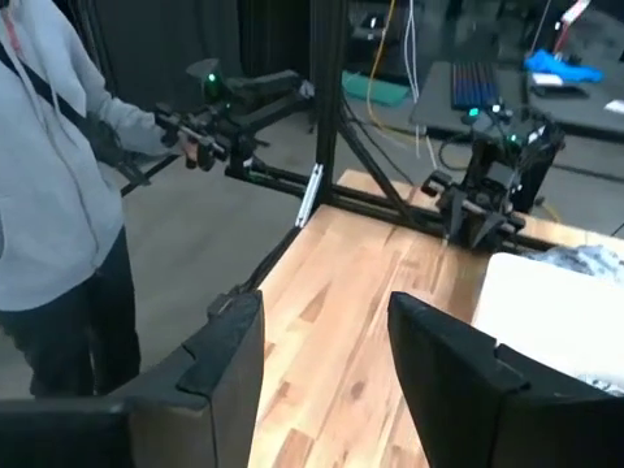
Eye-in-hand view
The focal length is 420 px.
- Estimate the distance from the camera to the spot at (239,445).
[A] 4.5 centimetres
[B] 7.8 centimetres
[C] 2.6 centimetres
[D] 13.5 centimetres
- B
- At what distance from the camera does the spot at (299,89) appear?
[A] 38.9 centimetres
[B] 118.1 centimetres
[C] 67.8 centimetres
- B
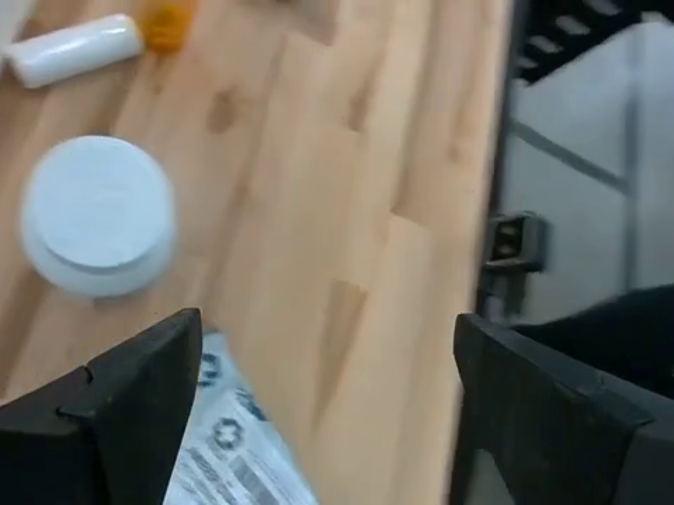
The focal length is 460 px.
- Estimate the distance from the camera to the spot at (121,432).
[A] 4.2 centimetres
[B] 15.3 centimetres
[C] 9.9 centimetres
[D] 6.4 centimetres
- D
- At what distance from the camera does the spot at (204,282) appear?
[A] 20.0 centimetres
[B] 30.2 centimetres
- B
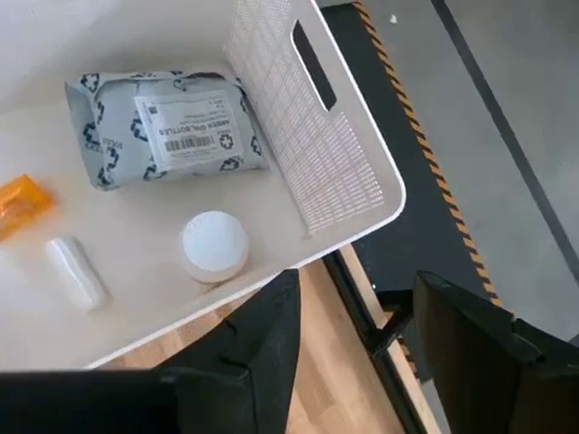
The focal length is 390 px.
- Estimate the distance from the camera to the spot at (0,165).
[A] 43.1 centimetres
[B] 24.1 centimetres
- A
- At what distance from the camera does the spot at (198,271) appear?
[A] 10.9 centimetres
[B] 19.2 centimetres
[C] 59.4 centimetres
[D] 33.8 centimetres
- D
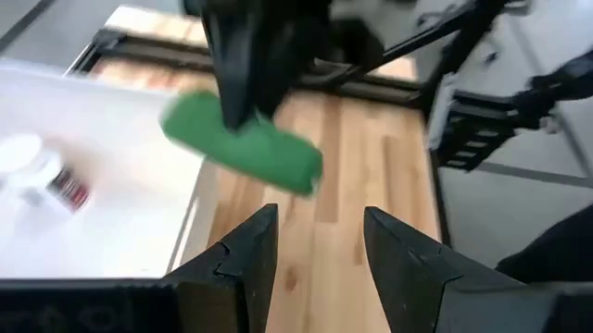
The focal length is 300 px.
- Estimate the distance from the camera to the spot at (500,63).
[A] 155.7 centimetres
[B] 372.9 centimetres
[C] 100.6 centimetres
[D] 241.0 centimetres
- D
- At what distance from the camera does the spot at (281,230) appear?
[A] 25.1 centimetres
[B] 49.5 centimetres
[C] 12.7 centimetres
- B
